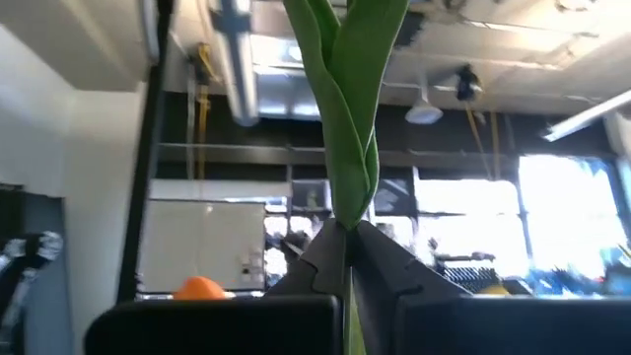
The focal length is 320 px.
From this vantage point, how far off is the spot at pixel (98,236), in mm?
3086 millimeters.
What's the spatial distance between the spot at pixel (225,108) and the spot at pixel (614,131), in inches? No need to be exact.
204 inches.
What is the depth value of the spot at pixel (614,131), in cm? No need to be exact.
435 centimeters.
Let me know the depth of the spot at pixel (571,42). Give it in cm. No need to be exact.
304 centimeters.
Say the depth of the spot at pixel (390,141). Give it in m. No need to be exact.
4.03 meters.
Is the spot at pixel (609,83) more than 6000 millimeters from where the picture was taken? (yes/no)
No.
